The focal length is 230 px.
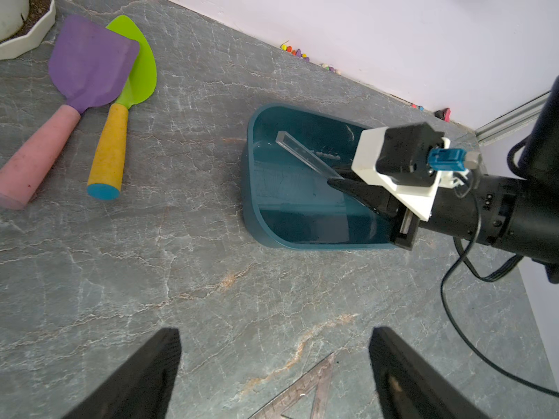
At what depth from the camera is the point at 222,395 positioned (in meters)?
0.228

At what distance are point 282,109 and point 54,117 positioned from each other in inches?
9.01

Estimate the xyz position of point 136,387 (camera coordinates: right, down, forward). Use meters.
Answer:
(-0.042, 0.048, 0.067)

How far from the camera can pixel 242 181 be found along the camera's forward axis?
274 mm

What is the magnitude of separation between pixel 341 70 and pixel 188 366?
53.8 centimetres

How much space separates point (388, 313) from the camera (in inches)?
13.79

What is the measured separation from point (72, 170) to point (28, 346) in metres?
0.144

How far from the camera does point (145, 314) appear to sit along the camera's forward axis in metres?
0.218

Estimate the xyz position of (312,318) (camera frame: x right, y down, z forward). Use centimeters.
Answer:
(4.0, 12.6, 29.4)

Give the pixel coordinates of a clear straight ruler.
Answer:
[302, 152]

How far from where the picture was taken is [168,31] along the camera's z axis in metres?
0.313

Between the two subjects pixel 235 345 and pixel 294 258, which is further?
pixel 294 258

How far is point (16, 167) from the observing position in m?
0.181

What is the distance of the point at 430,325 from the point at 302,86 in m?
0.420

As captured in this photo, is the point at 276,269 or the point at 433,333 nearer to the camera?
the point at 276,269

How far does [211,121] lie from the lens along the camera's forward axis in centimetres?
30.5

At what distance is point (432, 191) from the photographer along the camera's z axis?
181 mm

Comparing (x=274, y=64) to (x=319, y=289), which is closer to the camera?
(x=319, y=289)
